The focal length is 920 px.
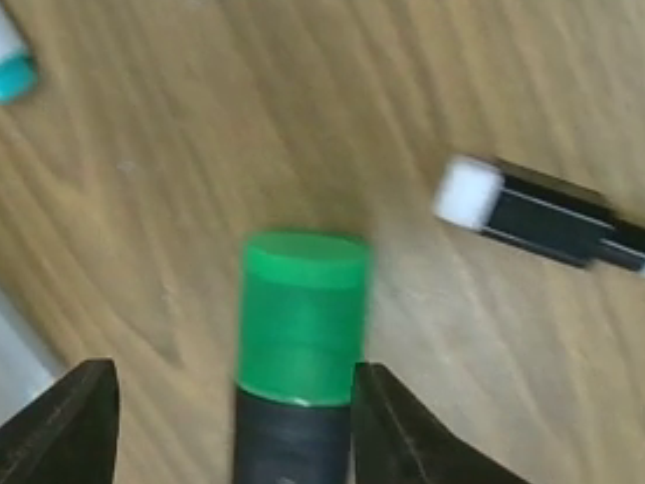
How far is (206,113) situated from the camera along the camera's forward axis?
0.183 m

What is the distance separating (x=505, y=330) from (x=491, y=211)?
0.033 metres

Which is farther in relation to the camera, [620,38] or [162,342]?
[162,342]

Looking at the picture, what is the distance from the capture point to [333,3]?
6.81 inches

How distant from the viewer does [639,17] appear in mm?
169

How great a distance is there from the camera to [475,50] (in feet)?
0.570

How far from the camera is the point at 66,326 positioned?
20.4 cm

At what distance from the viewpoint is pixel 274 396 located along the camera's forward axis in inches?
7.35

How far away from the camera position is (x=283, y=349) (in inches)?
7.20

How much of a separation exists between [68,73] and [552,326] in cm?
11.2

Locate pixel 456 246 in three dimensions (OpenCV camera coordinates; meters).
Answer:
(0.027, 0.001, 0.188)

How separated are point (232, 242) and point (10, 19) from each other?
63 millimetres

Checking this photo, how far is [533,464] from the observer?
0.205 meters

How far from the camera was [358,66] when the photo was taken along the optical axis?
177mm

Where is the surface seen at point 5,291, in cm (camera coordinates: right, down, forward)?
(-7.1, 1.1, 20.2)

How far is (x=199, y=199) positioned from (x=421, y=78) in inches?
2.02

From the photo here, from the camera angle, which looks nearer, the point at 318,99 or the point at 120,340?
the point at 318,99

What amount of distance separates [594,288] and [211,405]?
0.088 meters

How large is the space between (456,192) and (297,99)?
3.6 centimetres

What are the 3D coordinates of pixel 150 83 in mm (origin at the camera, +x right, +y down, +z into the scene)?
(-34, -32, 182)

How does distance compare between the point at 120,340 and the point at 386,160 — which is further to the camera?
the point at 120,340
